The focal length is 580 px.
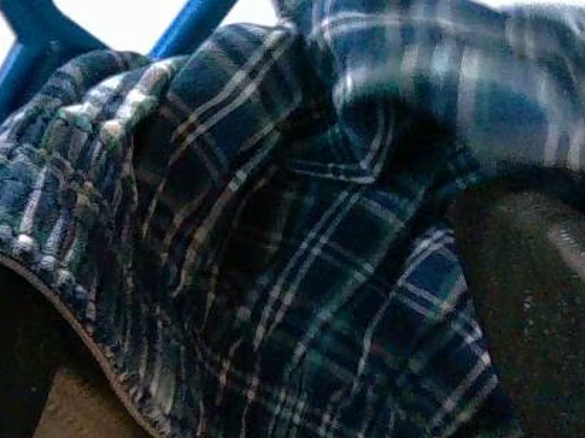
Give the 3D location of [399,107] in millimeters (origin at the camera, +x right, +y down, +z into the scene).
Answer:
(18, -19, 97)

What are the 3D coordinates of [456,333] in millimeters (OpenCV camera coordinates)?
(28, 20, 104)

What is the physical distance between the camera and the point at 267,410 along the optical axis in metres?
0.10

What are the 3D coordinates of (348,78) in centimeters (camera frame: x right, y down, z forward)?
(0.9, -2.3, 9.6)

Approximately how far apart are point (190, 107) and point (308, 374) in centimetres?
5.2

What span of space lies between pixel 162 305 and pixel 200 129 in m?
0.03

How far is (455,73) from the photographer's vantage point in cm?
9.1

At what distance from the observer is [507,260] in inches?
3.28

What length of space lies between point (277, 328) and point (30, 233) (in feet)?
0.18

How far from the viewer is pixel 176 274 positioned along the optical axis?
0.321 ft

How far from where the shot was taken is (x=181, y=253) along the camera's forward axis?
9.8cm

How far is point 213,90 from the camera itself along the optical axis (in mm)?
99

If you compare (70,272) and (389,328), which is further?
(389,328)

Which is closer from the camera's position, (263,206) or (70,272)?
(70,272)

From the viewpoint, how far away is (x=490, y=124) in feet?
0.30

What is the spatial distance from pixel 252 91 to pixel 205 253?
3.0 centimetres

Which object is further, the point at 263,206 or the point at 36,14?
the point at 263,206

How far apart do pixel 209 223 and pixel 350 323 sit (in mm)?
32

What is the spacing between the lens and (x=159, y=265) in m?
0.09

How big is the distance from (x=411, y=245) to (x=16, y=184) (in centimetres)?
7.1

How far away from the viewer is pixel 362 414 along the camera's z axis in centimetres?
10.6
